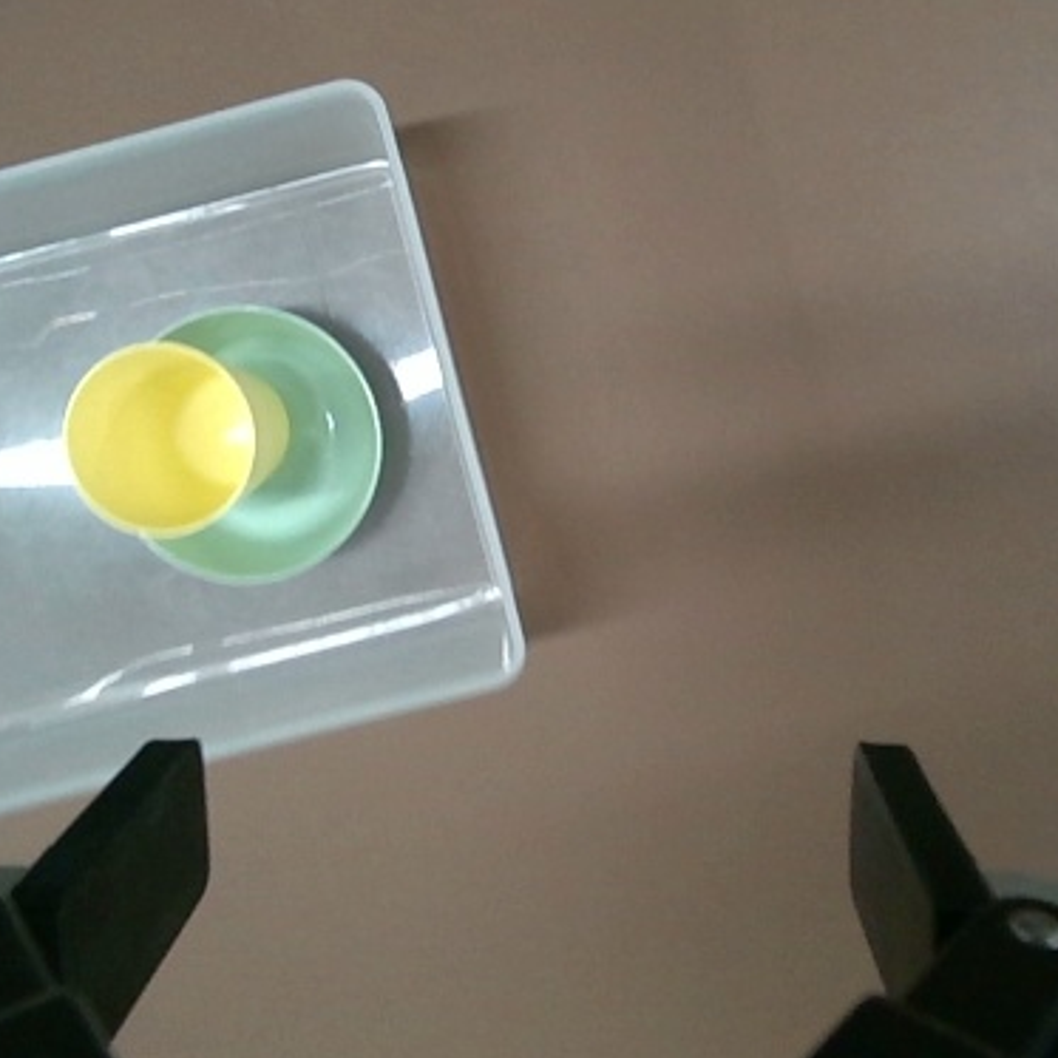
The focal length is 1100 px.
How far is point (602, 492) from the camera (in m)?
0.522
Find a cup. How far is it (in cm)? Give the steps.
Location: (171, 432)
Opposite edges: (97, 365), (235, 503)
Size in pixels = sqrt((235 - 97)^2 + (503 - 365)^2) = 195 px
Real size: about 8.5 cm
Depth = focal length * real size / size in pixels = 1100 * 8.5 / 195 = 47.9 cm
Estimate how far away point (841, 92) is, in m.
0.519
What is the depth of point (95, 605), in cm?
51.9
